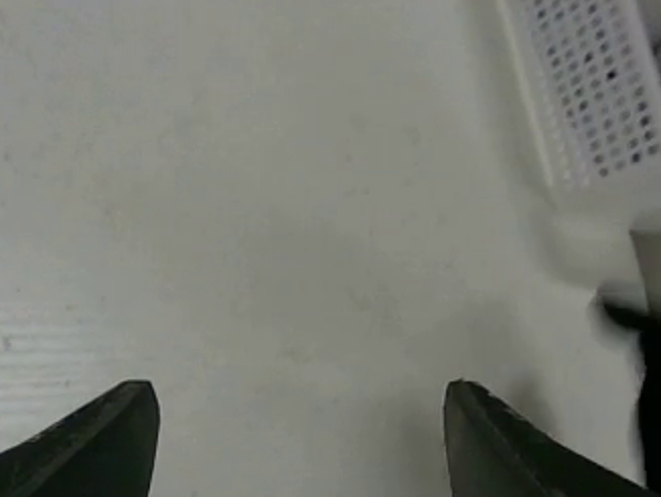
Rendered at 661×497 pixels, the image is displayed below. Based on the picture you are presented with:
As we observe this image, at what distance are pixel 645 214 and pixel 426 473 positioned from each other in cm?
30.9

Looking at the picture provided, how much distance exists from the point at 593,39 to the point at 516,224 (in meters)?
0.146

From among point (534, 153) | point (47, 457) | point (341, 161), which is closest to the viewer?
point (47, 457)

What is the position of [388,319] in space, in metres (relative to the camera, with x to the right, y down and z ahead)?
(0.030, 0.037, 0.410)

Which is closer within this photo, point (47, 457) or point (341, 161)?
point (47, 457)

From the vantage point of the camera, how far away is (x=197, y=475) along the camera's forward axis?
29.1 cm

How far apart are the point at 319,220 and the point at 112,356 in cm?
14.5

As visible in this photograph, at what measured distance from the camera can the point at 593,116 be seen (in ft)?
1.911

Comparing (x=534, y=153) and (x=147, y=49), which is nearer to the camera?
(x=147, y=49)

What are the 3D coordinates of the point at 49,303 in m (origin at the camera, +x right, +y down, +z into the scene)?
(-0.096, 0.019, 0.268)

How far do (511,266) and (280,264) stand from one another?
0.225 metres

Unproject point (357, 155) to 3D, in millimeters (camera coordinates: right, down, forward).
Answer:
(15, -50, 436)

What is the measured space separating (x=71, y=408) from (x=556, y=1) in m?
0.492

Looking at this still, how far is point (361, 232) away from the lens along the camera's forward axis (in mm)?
416

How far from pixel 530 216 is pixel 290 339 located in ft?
0.946

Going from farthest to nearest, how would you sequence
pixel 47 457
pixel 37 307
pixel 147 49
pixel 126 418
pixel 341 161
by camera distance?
pixel 341 161 → pixel 147 49 → pixel 37 307 → pixel 126 418 → pixel 47 457

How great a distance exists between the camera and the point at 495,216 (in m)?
0.537

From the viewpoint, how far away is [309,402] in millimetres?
348

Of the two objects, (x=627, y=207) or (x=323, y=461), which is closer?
(x=323, y=461)

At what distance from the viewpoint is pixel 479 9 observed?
62.0 cm

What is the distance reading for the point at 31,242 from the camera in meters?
0.270

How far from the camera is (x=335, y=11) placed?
462 millimetres

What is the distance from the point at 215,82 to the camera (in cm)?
36.6
